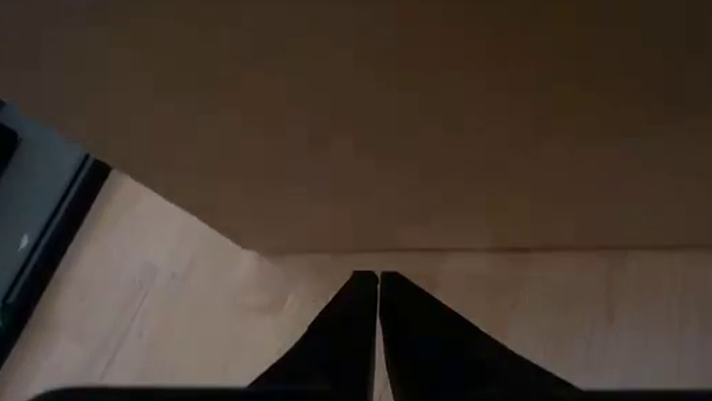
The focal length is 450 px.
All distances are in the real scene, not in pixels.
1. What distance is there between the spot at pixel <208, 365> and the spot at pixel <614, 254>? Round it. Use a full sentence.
The actual distance between the spot at pixel <208, 365> and the spot at pixel <614, 254> is close to 25 centimeters.
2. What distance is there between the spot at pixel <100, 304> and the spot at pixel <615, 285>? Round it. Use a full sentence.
The actual distance between the spot at pixel <100, 304> and the spot at pixel <615, 285> is close to 34 centimeters.
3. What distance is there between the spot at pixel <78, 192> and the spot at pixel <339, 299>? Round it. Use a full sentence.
The actual distance between the spot at pixel <78, 192> and the spot at pixel <339, 299> is close to 37 centimeters.
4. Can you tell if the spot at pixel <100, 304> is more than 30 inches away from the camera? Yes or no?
No
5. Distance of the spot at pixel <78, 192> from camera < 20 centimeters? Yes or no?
No
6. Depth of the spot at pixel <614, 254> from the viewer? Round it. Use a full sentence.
Looking through the camera, the spot at pixel <614, 254> is about 24 centimeters away.
